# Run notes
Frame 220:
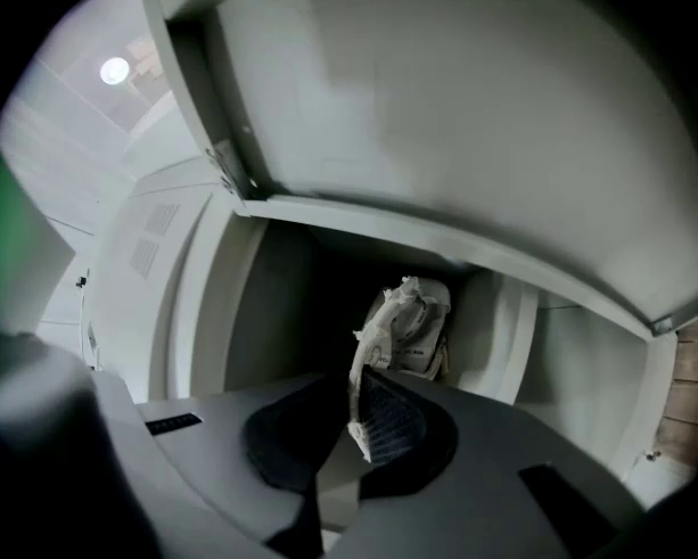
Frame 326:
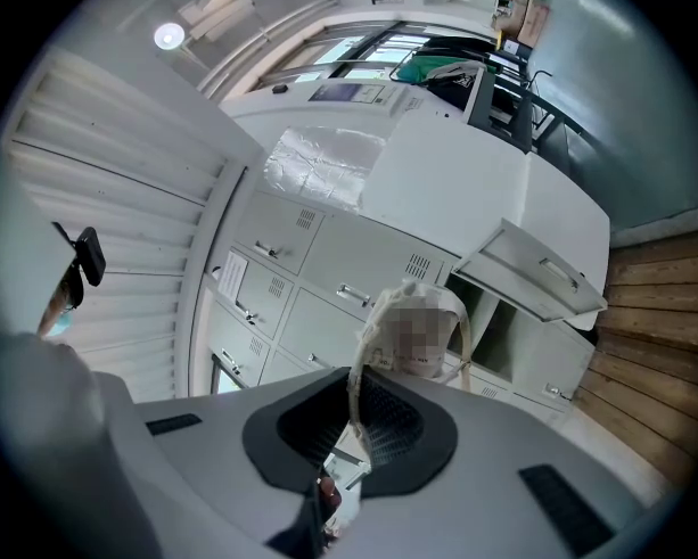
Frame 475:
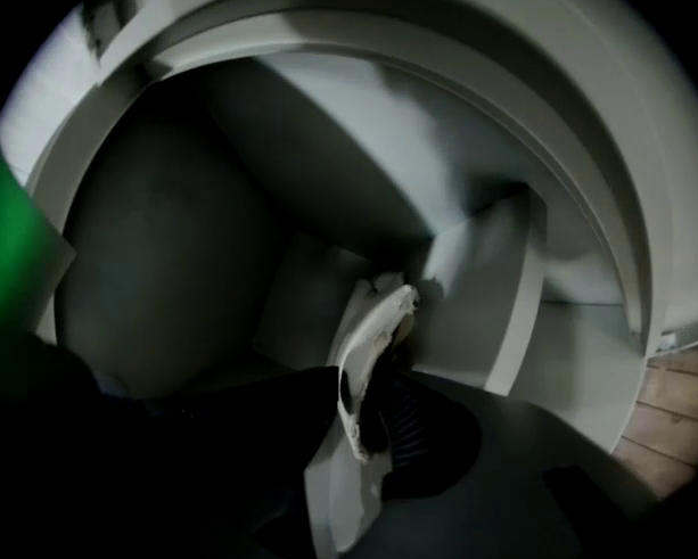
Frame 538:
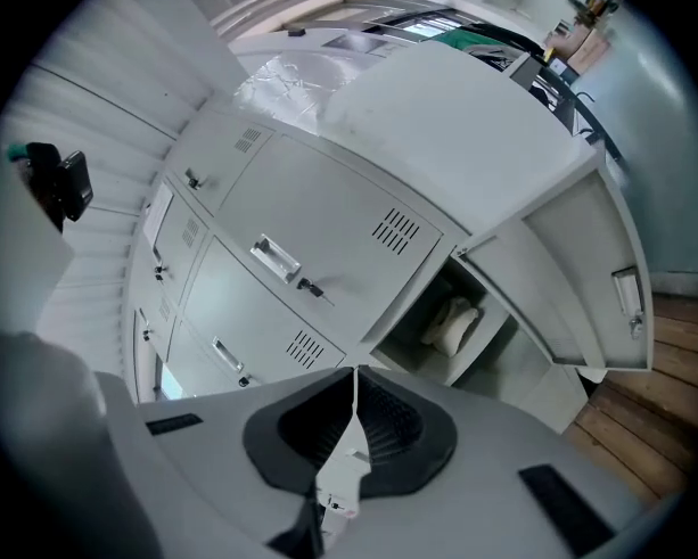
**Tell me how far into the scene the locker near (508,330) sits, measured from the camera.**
The locker near (508,330) sits about 0.444 m away.

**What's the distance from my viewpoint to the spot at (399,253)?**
Depth: 0.286 m.

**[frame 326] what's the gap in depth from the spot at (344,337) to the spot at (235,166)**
0.702 m more distance.

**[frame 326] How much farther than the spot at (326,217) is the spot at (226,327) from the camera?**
0.128 m behind.

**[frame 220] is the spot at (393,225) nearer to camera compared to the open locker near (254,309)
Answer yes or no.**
Yes.

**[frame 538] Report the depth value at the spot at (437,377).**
Estimated at 0.369 m.

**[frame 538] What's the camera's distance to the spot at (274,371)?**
Its depth is about 0.345 m.

